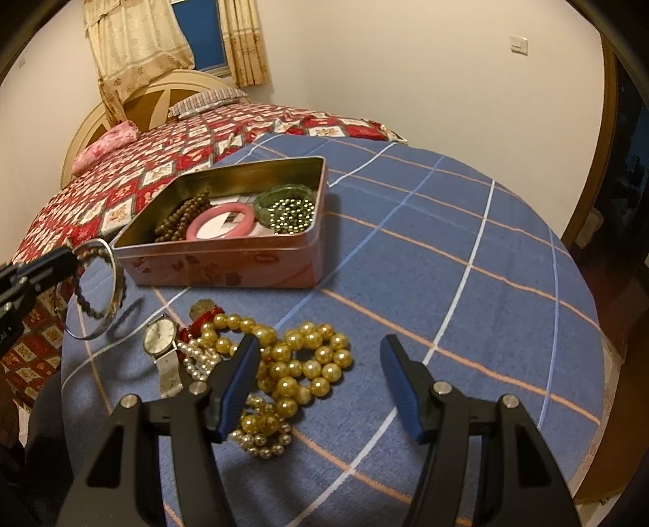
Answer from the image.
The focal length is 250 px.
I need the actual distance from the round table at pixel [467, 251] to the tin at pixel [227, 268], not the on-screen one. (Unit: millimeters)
~200 millimeters

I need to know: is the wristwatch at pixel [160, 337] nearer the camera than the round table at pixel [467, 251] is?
yes

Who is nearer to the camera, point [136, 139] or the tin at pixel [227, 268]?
the tin at pixel [227, 268]

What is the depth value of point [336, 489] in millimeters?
~87 millimeters

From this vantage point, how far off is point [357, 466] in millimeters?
~95 millimeters

